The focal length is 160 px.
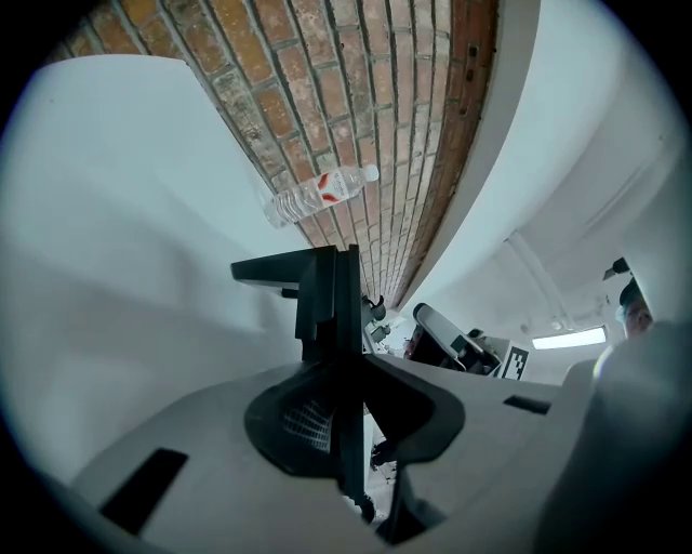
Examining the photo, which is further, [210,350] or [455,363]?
[455,363]

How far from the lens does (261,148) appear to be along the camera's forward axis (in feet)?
0.91

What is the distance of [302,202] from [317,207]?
29 mm

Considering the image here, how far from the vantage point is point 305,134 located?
28.9 cm

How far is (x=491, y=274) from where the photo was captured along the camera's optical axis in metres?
2.24

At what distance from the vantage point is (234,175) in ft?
0.65

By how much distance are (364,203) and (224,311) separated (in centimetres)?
54.8

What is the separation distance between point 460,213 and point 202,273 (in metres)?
0.89

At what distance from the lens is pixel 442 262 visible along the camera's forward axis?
43.76 inches

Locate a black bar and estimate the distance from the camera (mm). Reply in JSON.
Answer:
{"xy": [317, 290], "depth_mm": 108}

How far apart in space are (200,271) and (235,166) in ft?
0.74

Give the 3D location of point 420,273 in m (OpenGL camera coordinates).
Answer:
(0.657, 0.027, -1.407)

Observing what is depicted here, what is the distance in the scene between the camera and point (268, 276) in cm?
11.4

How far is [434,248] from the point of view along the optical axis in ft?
3.31

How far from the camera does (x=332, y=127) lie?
0.962 ft

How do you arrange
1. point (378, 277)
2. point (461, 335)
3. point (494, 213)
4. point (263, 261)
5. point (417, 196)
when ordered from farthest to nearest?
1. point (378, 277)
2. point (494, 213)
3. point (417, 196)
4. point (461, 335)
5. point (263, 261)

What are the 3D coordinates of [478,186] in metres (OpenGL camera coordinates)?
(0.500, 0.342, -0.478)

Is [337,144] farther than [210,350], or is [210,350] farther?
[337,144]
